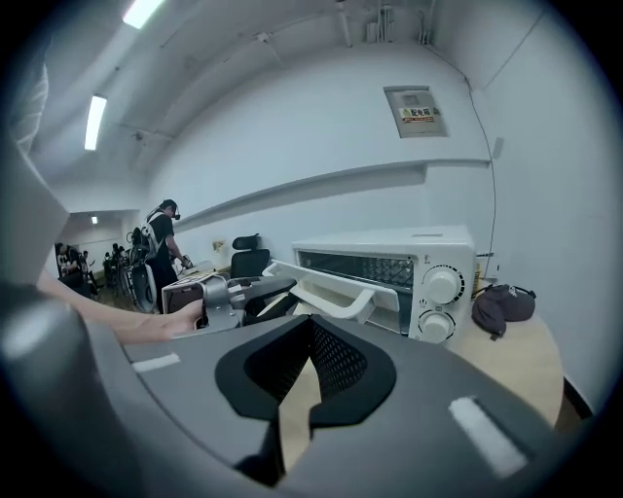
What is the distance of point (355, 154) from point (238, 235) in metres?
1.417

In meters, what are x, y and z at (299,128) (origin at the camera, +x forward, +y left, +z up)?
(1.077, 0.113, 1.006)

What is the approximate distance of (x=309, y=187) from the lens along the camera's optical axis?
1255mm

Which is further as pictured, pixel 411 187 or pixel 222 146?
pixel 222 146

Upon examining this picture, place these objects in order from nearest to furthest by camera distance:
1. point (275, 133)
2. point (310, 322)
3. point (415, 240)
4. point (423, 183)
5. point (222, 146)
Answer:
1. point (310, 322)
2. point (415, 240)
3. point (423, 183)
4. point (275, 133)
5. point (222, 146)

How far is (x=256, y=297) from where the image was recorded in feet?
0.606

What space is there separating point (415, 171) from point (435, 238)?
1211mm

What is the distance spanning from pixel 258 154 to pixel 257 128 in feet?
0.968

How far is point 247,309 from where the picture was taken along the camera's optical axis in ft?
0.596

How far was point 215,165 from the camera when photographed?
4.578 feet

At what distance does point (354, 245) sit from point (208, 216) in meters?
2.025

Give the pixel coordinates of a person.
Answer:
[164, 243]

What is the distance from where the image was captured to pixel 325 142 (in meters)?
1.038

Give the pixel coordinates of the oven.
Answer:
(409,263)

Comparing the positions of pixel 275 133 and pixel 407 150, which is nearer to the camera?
pixel 407 150

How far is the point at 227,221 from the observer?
1.568 m

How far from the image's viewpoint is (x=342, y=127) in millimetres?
981

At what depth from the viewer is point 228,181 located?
1.362m

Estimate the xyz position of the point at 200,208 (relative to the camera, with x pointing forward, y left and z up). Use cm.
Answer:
(155.5, 140.7, 45.5)
